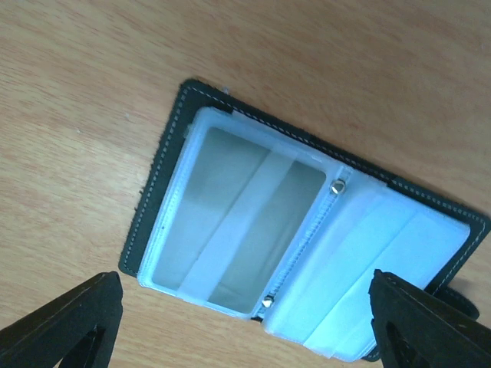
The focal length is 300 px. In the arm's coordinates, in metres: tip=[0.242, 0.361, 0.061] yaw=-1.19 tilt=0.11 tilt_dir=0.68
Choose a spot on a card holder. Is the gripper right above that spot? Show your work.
Card holder: pixel (246, 221)
Going straight down, the gripper lands at: (249, 219)
Offset right in the image ≈ -0.002 m
Offset up in the image ≈ -0.001 m
Image right, in the arm's axes = (cos(yaw), sin(yaw)) = (cos(-1.19), sin(-1.19)) = (0.372, -0.928)
Image up, in the arm's axes = (-sin(yaw), cos(yaw)) = (0.928, 0.372)
Move = offset right × image right + offset up × image up = -0.002 × (0.372, -0.928) + (-0.001) × (0.928, 0.372) = (-0.002, 0.001) m
New position = tip + move = (0.242, 0.361) + (-0.002, 0.001) = (0.240, 0.362) m
Distance to move = √((-0.002)² + 0.001²) = 0.002 m
Lined up (within 0.02 m)? 0.002 < 0.02, so yes
